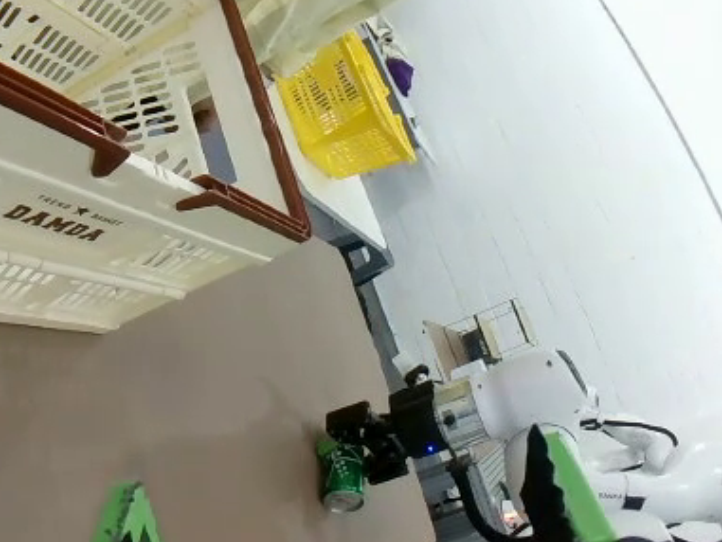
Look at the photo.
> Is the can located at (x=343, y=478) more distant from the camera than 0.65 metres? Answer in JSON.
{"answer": true}
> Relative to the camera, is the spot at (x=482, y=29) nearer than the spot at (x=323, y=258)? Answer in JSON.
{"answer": false}
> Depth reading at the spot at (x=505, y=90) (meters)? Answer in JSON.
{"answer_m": 4.60}
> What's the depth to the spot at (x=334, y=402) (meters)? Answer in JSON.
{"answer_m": 1.01}
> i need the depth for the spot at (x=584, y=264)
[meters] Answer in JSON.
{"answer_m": 4.32}
